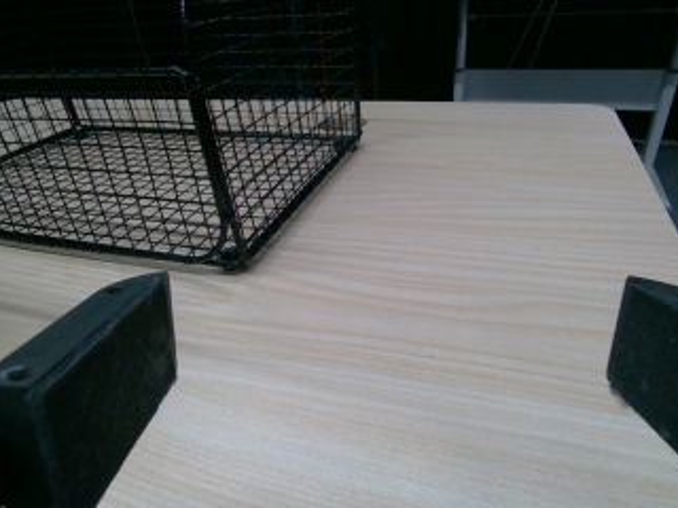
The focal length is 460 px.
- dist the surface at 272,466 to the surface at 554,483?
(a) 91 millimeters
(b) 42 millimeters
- a
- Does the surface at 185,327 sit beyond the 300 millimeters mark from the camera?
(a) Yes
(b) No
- b
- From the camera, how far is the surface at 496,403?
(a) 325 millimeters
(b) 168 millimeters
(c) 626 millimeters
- b
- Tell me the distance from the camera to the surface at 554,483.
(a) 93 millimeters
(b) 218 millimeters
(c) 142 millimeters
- c
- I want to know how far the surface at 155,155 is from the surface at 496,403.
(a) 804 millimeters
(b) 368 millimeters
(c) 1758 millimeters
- b
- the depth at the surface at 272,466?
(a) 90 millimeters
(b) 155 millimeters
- b
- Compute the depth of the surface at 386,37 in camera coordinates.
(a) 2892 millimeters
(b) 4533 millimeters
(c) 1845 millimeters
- c
